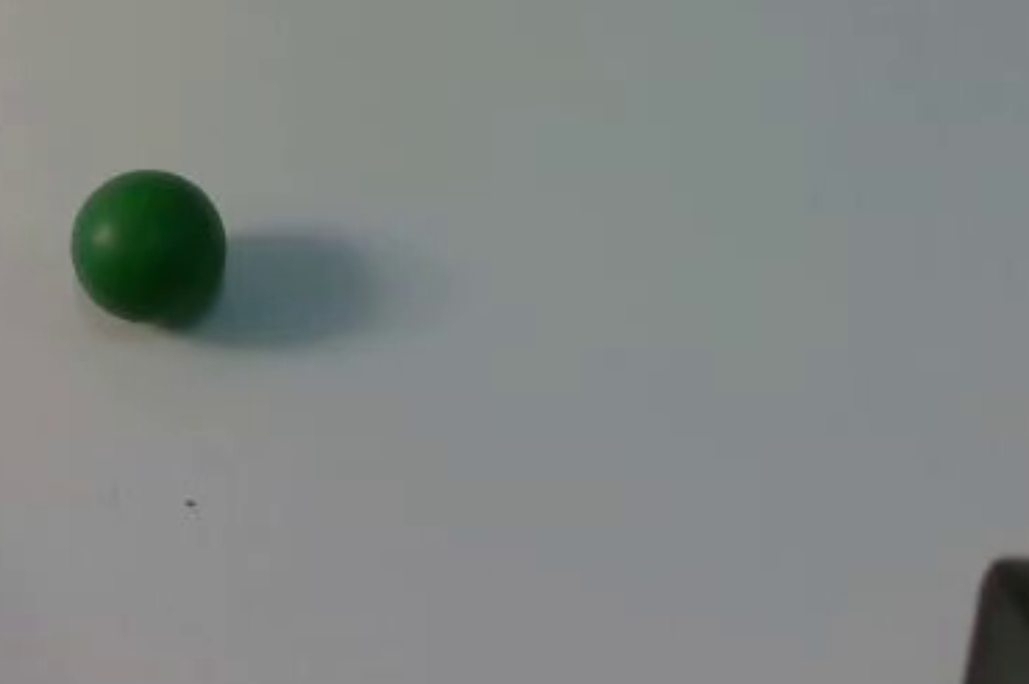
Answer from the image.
Prompt: open gripper how much for the green ball? Round it. Tell me briefly.
Response: I'd estimate 4 cm.

